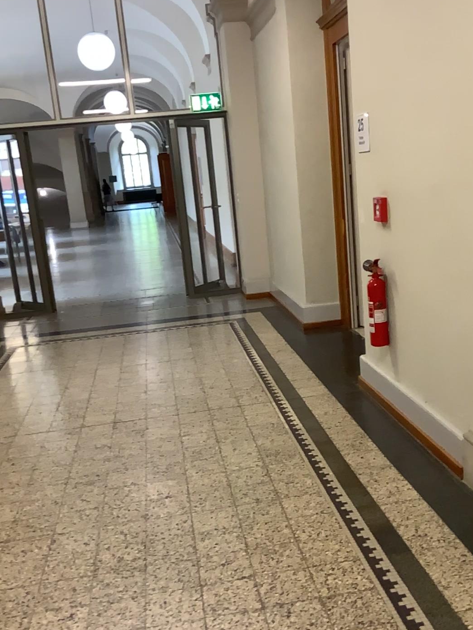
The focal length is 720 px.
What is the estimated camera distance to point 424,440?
12.1ft

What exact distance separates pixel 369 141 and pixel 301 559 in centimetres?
250

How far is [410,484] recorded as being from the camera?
3.26m

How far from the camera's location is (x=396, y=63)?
3.62 m

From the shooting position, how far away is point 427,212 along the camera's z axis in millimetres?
3441

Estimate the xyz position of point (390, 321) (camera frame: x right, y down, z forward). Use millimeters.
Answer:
(893, 39, 4182)

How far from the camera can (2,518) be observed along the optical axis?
333 centimetres

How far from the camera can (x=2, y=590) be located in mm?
2717

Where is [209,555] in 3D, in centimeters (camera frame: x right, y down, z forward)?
(-11, 95, 282)

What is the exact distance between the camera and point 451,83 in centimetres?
300

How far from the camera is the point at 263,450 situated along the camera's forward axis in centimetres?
386

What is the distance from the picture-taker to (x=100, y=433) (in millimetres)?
4329

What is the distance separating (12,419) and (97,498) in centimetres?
148

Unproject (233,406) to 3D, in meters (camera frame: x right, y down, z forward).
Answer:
(-0.02, 0.59, 4.60)
